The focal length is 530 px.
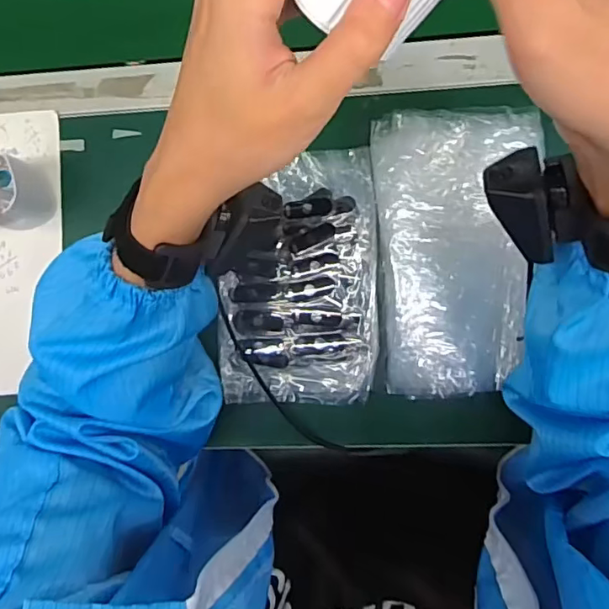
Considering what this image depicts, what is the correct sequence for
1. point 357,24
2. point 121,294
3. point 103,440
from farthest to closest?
point 103,440, point 121,294, point 357,24

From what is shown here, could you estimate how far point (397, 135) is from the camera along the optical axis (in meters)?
0.425

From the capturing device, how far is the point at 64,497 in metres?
0.317

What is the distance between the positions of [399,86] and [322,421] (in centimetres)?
29.2

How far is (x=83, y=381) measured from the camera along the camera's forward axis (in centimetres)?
31.0

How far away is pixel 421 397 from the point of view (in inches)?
17.31

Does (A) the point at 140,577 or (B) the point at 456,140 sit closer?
(A) the point at 140,577

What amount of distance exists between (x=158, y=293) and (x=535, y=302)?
9.12 inches

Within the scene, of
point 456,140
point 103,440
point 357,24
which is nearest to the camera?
point 357,24

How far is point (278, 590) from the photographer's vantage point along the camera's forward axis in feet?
1.194

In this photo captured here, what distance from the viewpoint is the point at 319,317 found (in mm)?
443

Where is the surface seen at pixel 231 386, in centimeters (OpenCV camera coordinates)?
(-6.2, 6.9, 45.4)

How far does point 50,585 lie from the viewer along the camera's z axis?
10.71 inches

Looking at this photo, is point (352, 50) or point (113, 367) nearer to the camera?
point (352, 50)

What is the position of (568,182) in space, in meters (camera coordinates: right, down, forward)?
(0.133, -0.062, 0.272)

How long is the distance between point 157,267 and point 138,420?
11.4 centimetres

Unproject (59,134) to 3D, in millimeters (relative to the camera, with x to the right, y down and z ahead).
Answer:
(-221, -154, 466)

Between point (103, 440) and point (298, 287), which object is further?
point (298, 287)

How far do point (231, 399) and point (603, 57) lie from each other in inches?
13.98

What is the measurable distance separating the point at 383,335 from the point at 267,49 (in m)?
0.275

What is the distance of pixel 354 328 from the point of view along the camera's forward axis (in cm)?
44.0

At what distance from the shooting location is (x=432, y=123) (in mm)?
424

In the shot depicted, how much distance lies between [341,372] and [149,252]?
22.0 cm
